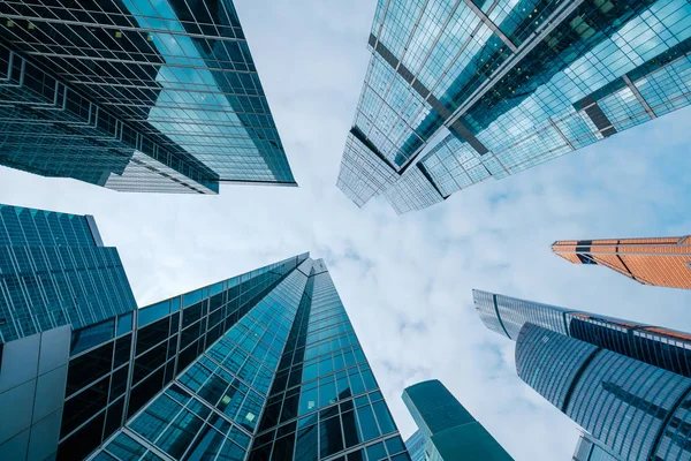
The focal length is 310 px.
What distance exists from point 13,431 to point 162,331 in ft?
25.3

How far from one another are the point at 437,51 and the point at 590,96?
91.2 ft

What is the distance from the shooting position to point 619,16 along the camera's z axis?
1526 inches

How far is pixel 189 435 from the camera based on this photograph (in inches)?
596

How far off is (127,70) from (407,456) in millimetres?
38634

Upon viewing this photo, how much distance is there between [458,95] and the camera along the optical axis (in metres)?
65.5

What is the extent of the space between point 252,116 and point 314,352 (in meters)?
30.1

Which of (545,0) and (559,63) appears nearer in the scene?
(545,0)

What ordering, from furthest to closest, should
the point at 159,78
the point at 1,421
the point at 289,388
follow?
the point at 159,78
the point at 289,388
the point at 1,421

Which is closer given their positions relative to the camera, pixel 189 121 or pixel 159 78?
pixel 159 78

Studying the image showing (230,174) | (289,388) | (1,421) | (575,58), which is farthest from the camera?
(230,174)

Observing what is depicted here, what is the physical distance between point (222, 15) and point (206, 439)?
28.1 meters

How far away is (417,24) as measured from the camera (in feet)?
186

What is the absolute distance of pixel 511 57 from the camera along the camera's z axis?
49812mm

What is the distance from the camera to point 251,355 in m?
26.2

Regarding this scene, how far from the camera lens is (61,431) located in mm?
10070

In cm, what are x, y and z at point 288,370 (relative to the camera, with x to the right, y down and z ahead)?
(-476, 1168, 2606)

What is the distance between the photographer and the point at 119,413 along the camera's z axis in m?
13.0

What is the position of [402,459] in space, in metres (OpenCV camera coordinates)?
(2.44, 9.80, 13.38)

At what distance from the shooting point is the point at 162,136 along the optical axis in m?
47.1

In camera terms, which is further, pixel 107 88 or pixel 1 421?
pixel 107 88

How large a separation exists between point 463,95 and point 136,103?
191 ft

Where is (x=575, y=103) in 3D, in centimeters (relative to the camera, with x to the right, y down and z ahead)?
(4208, -2330, 5719)
